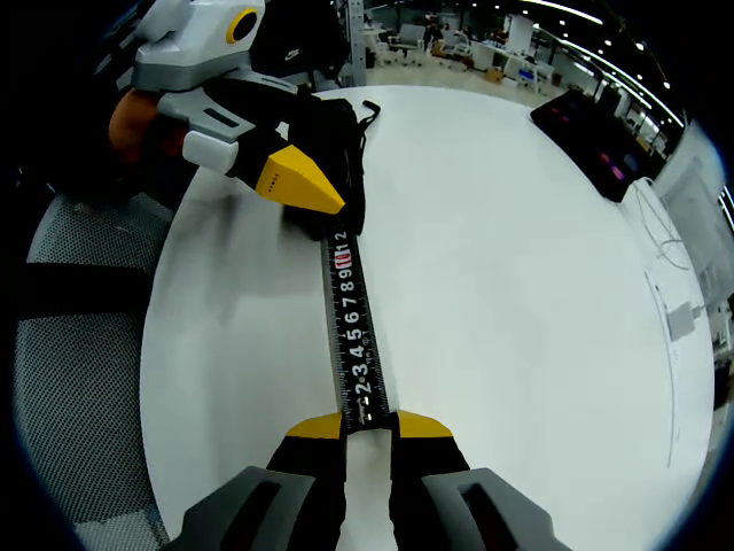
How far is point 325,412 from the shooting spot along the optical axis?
0.131m

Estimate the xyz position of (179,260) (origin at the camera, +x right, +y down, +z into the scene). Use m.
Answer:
(-0.190, -0.034, 0.188)

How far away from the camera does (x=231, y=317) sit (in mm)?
160

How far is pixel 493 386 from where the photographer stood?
13.1 centimetres

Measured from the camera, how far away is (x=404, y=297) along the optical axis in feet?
0.523

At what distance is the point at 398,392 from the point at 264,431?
0.089m

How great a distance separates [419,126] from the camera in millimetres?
254

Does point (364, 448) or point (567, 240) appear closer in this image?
point (364, 448)

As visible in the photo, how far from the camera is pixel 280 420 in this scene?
0.129 meters

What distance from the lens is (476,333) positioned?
0.481ft

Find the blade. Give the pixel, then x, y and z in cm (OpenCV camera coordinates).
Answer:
(351, 327), at (-0.9, 1.8, 12.4)

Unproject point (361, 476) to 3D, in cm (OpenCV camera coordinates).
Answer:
(-0.4, 10.7, 11.3)

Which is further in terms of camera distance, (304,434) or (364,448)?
(364,448)

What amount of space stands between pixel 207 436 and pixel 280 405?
6.9 cm

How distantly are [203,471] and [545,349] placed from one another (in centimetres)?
26.3

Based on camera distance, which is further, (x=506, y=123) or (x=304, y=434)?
(x=506, y=123)

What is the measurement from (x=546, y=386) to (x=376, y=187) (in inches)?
8.35

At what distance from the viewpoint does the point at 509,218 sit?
0.186m
